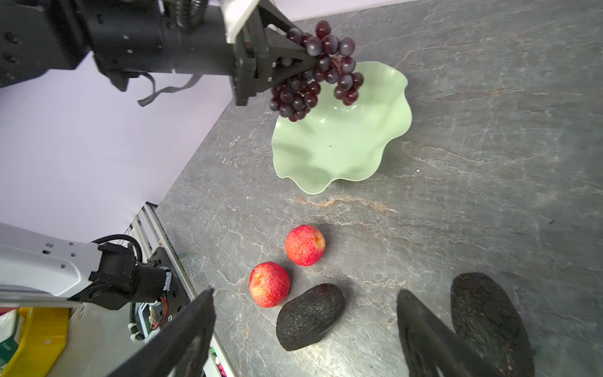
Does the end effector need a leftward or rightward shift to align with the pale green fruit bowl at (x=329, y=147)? right
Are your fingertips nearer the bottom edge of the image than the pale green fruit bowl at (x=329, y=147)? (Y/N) Y
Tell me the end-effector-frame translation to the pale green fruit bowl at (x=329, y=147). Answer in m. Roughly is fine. right: 0.05m / down: 0.03m / forward: 0.31m
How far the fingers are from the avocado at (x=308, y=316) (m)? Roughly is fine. 0.18m
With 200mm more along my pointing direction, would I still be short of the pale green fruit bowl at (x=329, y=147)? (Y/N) Y
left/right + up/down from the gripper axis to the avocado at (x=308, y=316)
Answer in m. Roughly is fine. right: 0.01m / down: 0.15m
